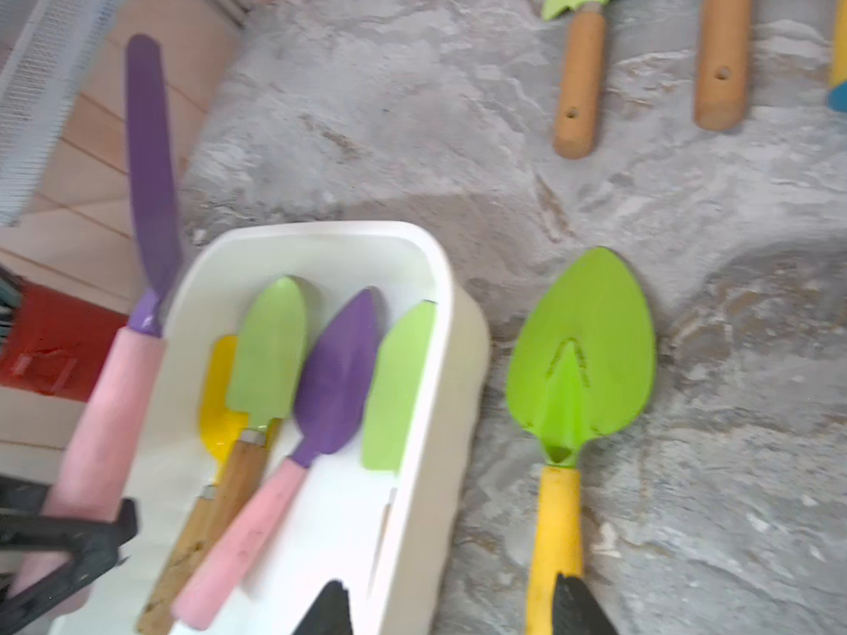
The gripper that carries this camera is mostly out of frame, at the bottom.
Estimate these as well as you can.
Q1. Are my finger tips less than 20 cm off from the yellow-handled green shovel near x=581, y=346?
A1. yep

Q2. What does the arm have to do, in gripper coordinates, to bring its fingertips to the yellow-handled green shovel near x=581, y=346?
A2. right 5.6 cm / down 2.4 cm / forward 14.1 cm

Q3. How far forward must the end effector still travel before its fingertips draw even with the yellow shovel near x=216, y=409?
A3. approximately 23.2 cm

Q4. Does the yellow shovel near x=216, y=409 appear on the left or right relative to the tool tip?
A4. left

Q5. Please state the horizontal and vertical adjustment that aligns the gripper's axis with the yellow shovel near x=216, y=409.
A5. left 17.6 cm / down 12.4 cm

